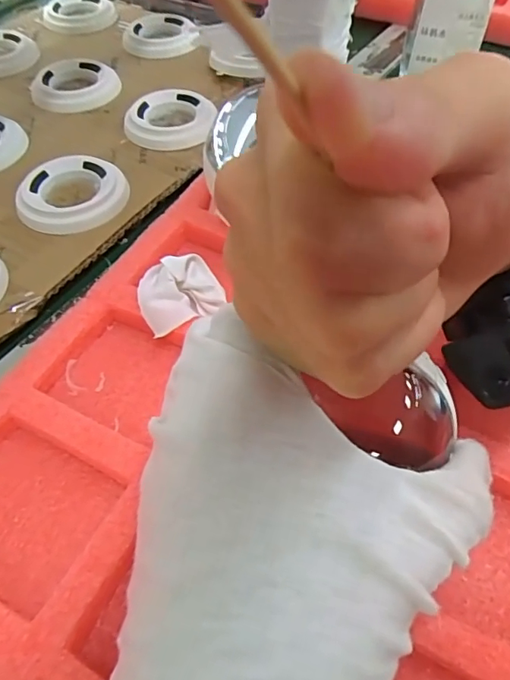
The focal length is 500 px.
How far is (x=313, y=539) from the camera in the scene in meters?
0.121

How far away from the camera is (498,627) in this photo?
0.571ft

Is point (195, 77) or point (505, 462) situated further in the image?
point (195, 77)

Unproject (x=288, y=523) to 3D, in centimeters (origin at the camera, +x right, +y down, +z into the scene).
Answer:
(0.8, 4.4, 12.0)

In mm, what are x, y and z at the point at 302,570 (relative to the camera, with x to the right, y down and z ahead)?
(11, 54, 118)

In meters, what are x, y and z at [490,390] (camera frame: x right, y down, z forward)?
(0.082, 0.018, 0.174)

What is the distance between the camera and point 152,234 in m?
0.275

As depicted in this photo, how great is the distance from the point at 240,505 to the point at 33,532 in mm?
115

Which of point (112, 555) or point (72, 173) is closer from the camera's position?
point (112, 555)

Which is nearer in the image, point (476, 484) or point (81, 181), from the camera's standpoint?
point (476, 484)

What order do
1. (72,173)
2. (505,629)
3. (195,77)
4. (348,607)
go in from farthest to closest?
1. (195,77)
2. (72,173)
3. (505,629)
4. (348,607)

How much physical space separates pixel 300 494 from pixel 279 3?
320 mm

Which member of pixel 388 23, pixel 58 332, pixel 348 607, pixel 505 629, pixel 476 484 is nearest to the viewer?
pixel 348 607

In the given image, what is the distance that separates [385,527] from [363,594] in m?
0.017

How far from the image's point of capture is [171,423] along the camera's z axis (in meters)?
0.141

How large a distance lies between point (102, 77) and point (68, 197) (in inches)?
5.76

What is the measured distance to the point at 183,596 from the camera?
0.374ft

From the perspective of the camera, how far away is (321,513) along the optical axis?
0.406 ft

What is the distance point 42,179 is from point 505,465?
1.050ft

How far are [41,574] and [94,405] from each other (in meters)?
0.071

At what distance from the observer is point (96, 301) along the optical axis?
0.817ft

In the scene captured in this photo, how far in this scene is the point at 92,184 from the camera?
1.109 ft

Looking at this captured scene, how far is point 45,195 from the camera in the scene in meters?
0.332
